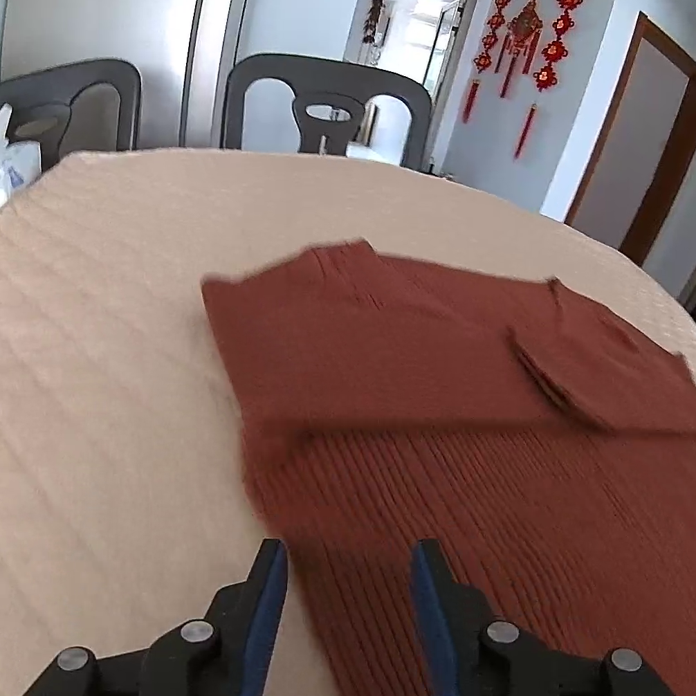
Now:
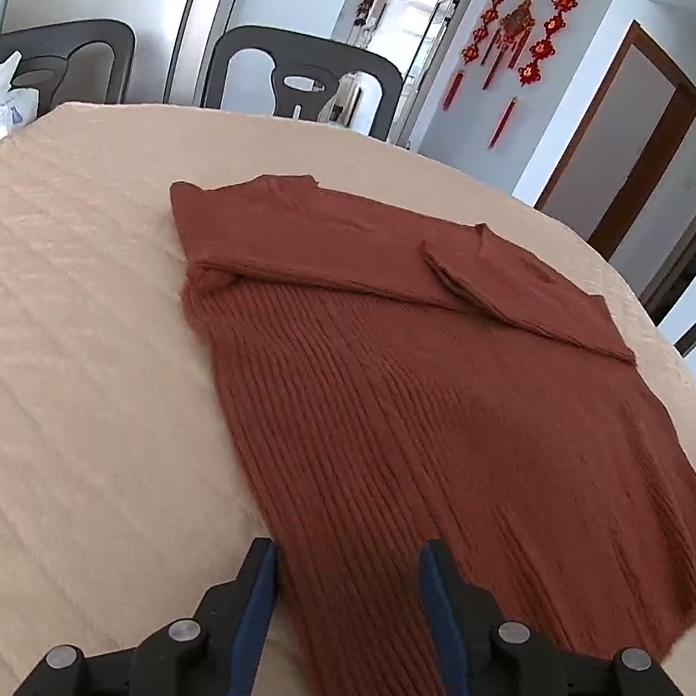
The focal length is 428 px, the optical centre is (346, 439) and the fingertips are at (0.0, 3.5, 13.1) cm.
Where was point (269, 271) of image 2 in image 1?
[344, 419]
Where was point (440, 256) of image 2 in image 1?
[531, 349]
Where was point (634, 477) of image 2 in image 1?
out of view
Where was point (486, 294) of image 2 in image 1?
[586, 398]
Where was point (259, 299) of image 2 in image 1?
[335, 466]
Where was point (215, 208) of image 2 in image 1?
[259, 312]
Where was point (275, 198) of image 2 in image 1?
[330, 283]
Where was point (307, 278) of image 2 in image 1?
[390, 421]
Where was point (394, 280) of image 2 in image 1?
[488, 401]
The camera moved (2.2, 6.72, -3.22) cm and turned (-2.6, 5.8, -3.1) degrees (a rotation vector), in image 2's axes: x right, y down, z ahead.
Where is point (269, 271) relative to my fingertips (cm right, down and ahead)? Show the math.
Same point in image 1: (344, 419)
Lens distortion: too large to triangulate
Estimated depth: about 19.8 cm
Right of the camera: about -3.8 cm
Down from the camera: about -8.3 cm
From the fingertips = (right, down, depth) - fingertips = (-3.8, -8.3, 19.8) - (0.0, 3.5, 13.1) = (-3.8, -11.8, 6.7) cm
Between the fingers? no
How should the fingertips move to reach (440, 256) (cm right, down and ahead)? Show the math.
Same point in image 1: (531, 349)
Lens distortion: too large to triangulate
Estimated depth: about 28.3 cm
Right of the camera: about 6.8 cm
Down from the camera: about -13.2 cm
From the fingertips = (right, down, depth) - fingertips = (6.8, -13.2, 28.3) - (0.0, 3.5, 13.1) = (6.8, -16.7, 15.2) cm
Between the fingers? no
